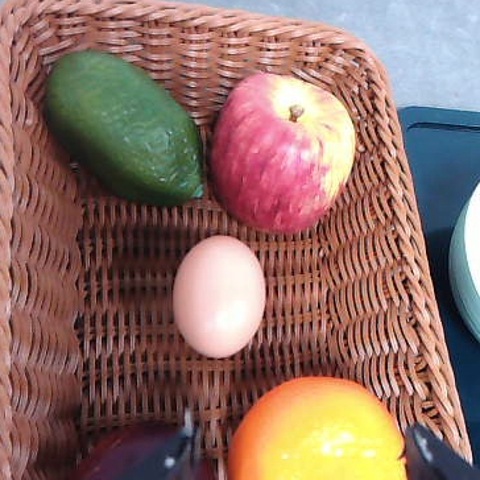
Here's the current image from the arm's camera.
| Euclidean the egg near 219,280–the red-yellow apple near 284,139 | 3 inches |
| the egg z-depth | 11 inches |
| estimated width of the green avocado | 2 inches |
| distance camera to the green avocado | 11 inches |
